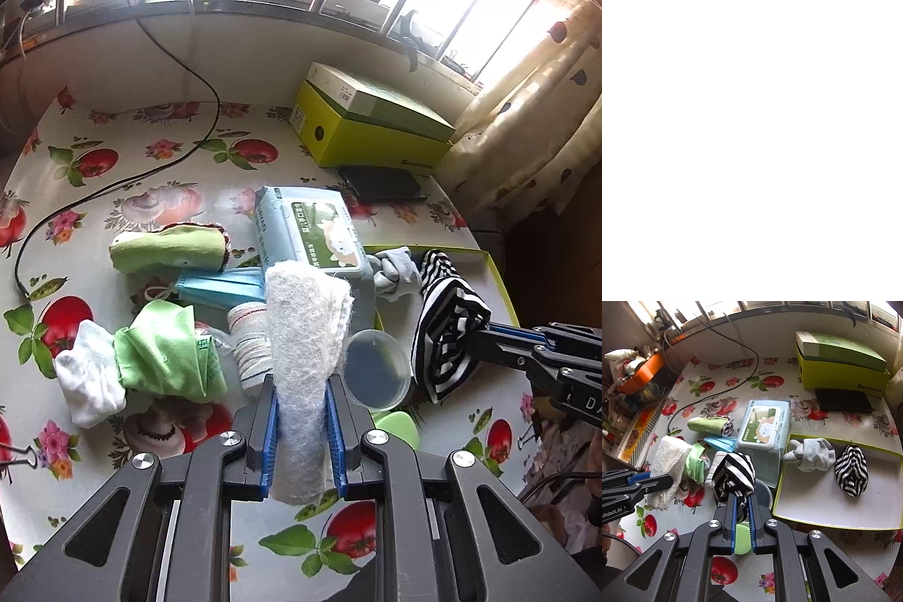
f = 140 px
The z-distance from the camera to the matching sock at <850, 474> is 20.6 cm.
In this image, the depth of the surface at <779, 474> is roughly 23.9 cm.
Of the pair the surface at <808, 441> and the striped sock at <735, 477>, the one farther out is the surface at <808, 441>.
